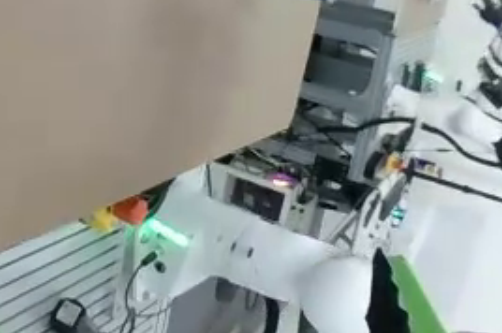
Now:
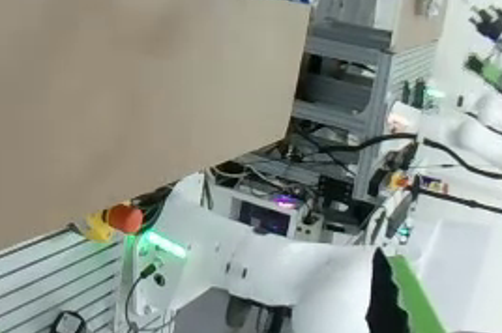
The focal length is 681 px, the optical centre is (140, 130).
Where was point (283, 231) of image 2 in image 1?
[277, 209]
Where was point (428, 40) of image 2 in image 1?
[429, 23]
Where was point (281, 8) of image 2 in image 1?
[297, 1]
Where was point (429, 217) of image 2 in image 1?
[423, 201]
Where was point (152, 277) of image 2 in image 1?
[153, 265]
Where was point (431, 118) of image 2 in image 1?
[430, 102]
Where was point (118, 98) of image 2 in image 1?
[130, 94]
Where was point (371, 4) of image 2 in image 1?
out of view
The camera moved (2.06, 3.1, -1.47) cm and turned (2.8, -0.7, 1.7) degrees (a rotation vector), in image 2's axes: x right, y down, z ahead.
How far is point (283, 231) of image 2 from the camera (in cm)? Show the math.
In image 1: (277, 209)
Lens distortion: small
With the camera's turn undone = (277, 209) rotated by (-2.8, 0.7, -1.7) degrees = (289, 239)
Shift in y = 239 - 231 = 8 px, too small to triangulate
Depth ≈ 305.8 cm
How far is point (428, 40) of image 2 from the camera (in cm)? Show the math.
In image 1: (429, 23)
Lens distortion: too large to triangulate
Depth ≈ 295.8 cm
